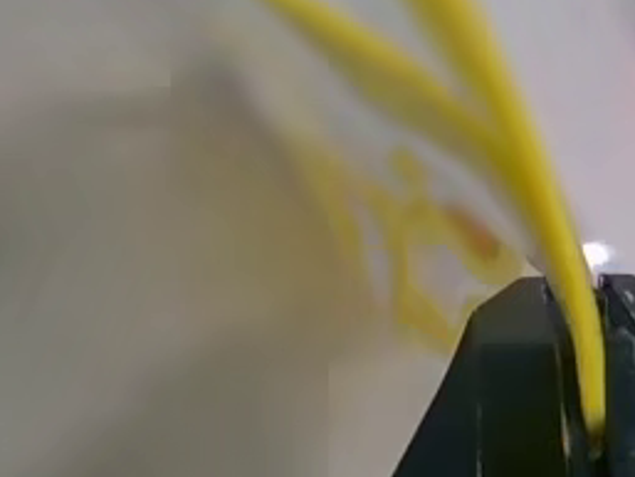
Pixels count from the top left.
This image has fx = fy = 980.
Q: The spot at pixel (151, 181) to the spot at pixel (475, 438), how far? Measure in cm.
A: Approximately 10.0cm.
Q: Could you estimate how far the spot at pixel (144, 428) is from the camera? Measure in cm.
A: The camera is 13.0cm from the spot at pixel (144, 428).
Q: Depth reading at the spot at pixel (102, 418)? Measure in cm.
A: The camera is 12.7cm from the spot at pixel (102, 418).
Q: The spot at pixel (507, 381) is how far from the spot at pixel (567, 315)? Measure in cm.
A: ~0.8cm
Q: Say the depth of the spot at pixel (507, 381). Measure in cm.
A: I'd say 7.2cm.
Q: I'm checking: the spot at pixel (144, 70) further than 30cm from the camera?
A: No.
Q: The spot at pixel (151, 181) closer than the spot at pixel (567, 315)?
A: No.
